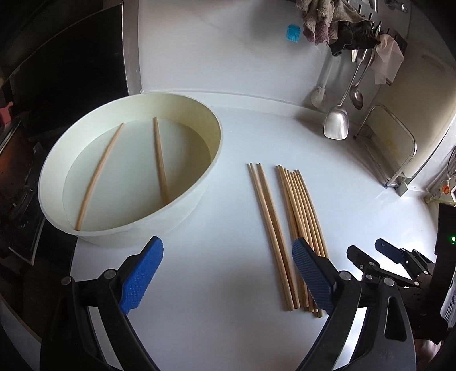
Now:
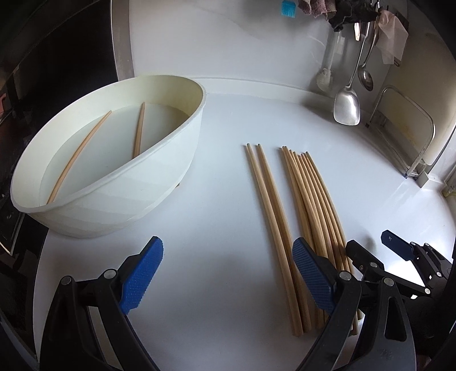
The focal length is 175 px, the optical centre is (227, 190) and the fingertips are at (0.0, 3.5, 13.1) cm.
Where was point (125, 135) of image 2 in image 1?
[145, 150]
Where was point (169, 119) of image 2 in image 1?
[183, 136]
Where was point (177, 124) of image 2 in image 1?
[193, 144]
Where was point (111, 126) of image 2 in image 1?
[128, 139]
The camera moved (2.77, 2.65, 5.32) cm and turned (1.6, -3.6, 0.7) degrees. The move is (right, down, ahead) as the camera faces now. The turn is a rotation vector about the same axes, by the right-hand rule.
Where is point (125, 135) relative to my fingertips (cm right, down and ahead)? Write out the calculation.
Match in image 1: (145, 150)
Lens distortion: too large to triangulate
Estimated depth ≈ 20.7 cm
Right of the camera ≈ -14.4 cm
Down from the camera ≈ -7.7 cm
From the fingertips = (right, down, depth) − fingertips = (-14.4, -7.7, 20.7) − (0.0, 3.5, 13.1) = (-14.4, -11.2, 7.6) cm
Would closing now pinch that exact spot? no
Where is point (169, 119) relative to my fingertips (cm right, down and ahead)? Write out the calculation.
Match in image 1: (183, 136)
Lens distortion: too large to triangulate
Estimated depth ≈ 23.6 cm
Right of the camera ≈ -8.8 cm
Down from the camera ≈ -10.6 cm
From the fingertips = (right, down, depth) − fingertips = (-8.8, -10.6, 23.6) − (0.0, 3.5, 13.1) = (-8.8, -14.1, 10.5) cm
Would closing now pinch that exact spot? no
